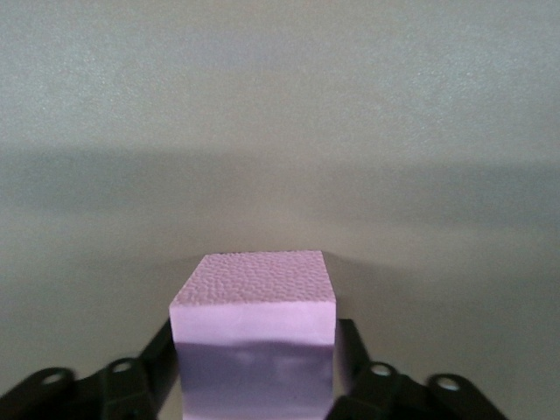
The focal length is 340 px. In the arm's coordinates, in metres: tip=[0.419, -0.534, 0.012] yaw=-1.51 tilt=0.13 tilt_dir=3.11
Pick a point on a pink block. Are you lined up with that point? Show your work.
Pink block: at (254, 314)
Going straight down, the gripper lands at: (261, 341)
Gap right in the picture ≈ 0.002 m
Gap up in the picture ≈ 0.036 m
Picture right, in the arm's axes = (cos(yaw), sin(yaw)) = (cos(-1.51), sin(-1.51)) = (0.061, -0.998)
Picture up, in the arm's axes = (-sin(yaw), cos(yaw)) = (0.998, 0.061)
Move = gap right × picture right + gap up × picture up = 0.002 × (0.061, -0.998) + 0.036 × (0.998, 0.061) = (0.036, 0.000) m
Goal = tip + move = (0.419, -0.534) + (0.036, 0.000) = (0.455, -0.534) m
Distance to move = √(0.036² + 0.000²) = 0.036 m
Lined up (within 0.02 m)? 0.036 ≥ 0.02, so no
